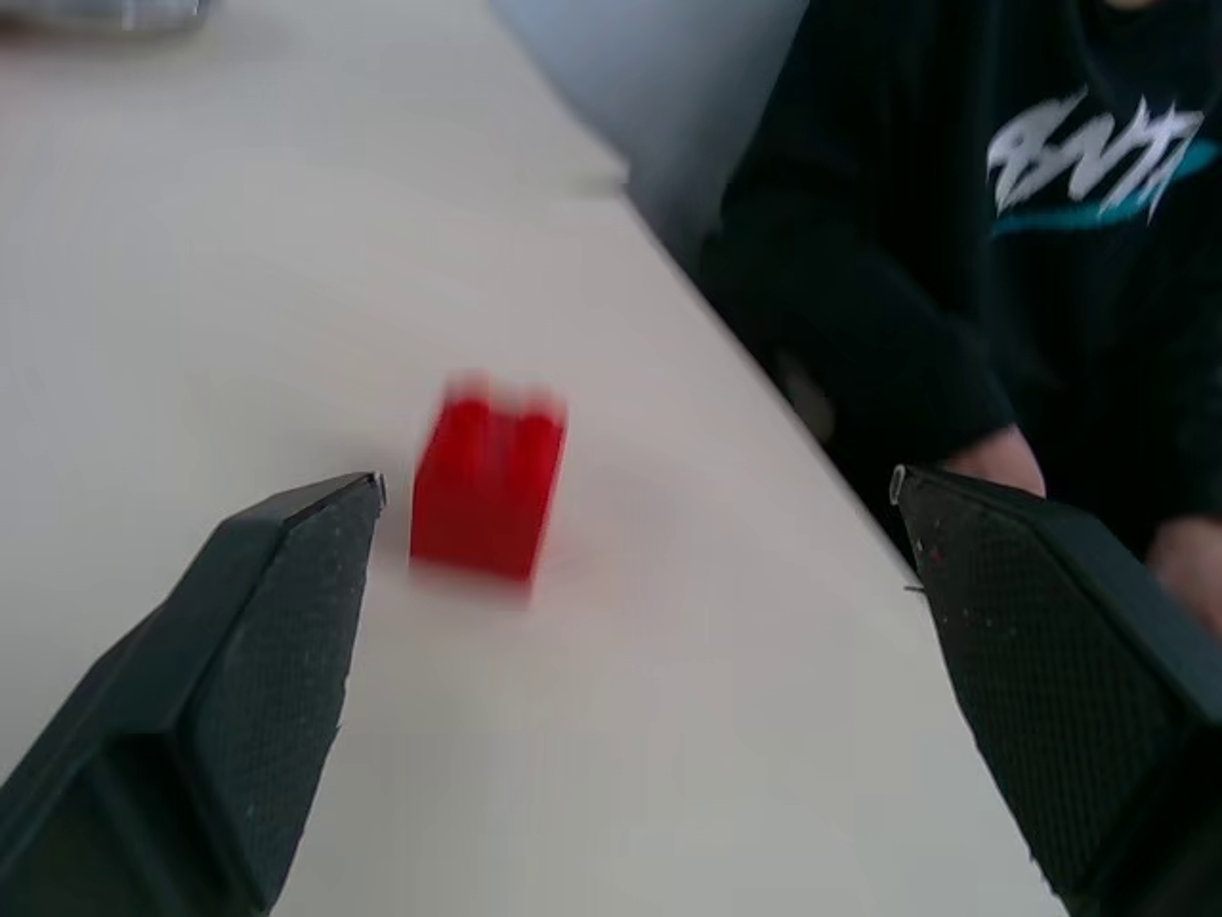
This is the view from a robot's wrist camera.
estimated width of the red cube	2.9 centimeters
